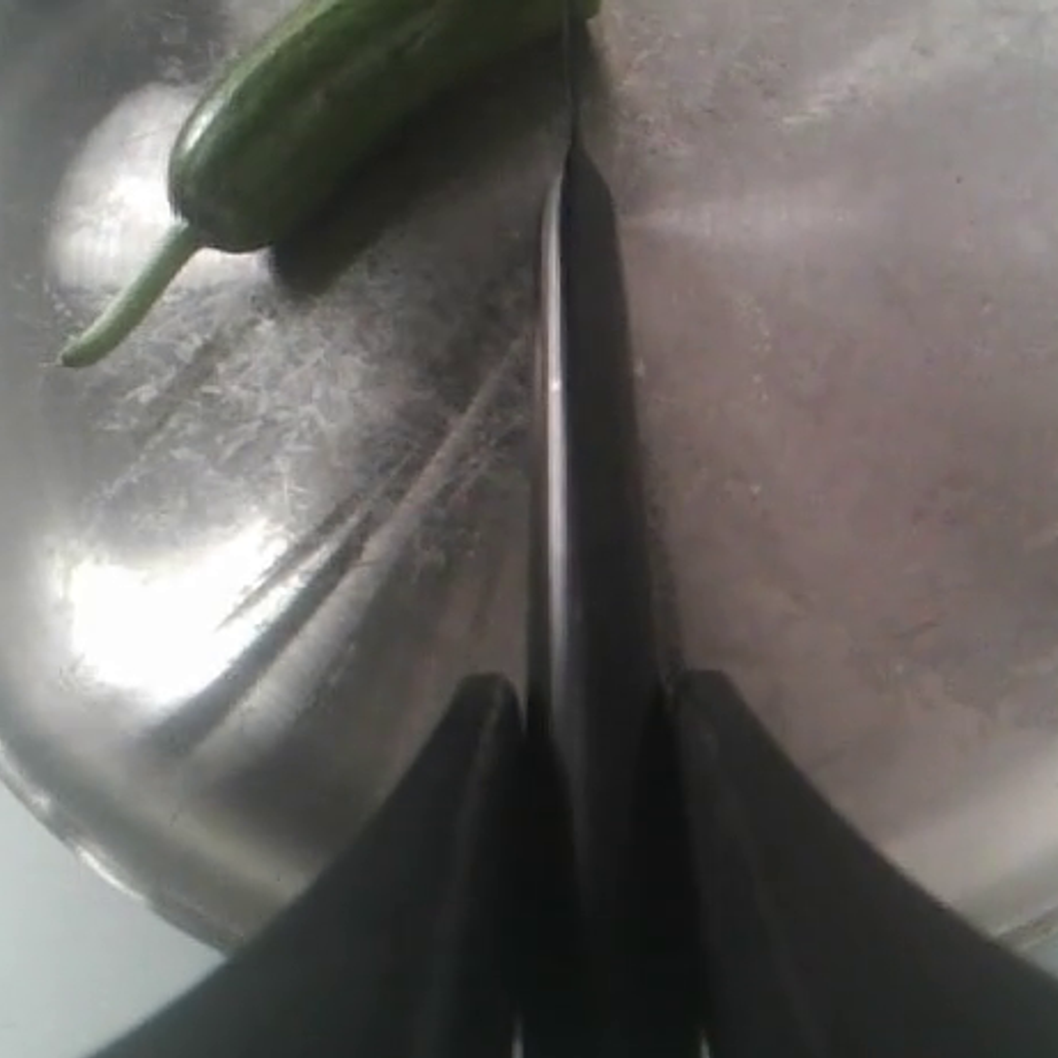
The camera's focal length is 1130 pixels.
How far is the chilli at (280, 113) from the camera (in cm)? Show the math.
Actual size: about 2.5 cm
Endpoints: (241, 59), (337, 192)
Apparent size = sqrt((337 - 241)^2 + (192 - 59)^2) = 164 px
Depth = focal length * actual size / apparent size = 1130 * 2.5 / 164 = 17.2 cm
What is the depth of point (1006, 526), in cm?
17.1
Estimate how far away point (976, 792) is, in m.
0.158
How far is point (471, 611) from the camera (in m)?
0.174
